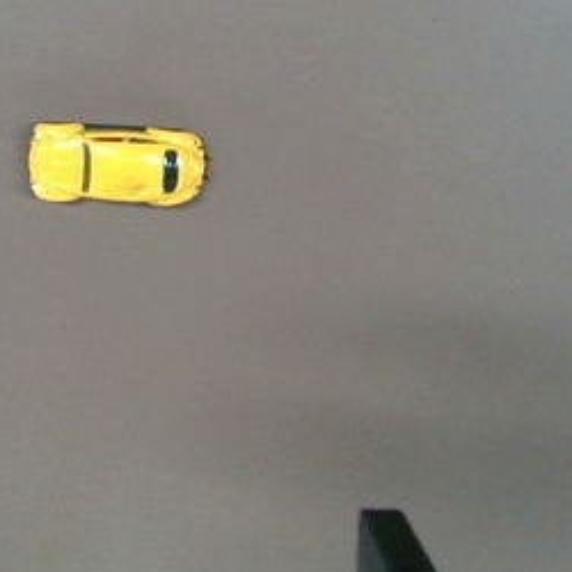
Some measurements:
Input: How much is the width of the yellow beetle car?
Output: around 1.7 inches
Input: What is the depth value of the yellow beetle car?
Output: around 20.5 inches
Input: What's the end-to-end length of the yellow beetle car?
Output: around 4.1 inches
